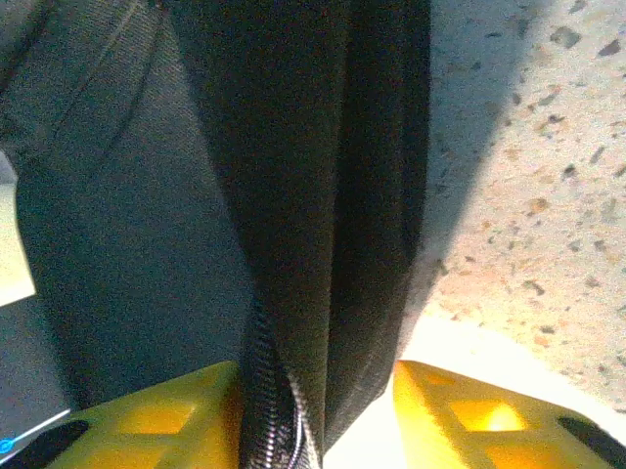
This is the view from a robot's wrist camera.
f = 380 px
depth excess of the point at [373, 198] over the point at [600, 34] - 28 mm.
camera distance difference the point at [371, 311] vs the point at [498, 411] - 33 mm.
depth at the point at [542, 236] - 83 mm.
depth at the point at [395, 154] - 91 mm.
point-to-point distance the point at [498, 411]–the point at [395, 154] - 58 mm.
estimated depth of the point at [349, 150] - 93 mm.
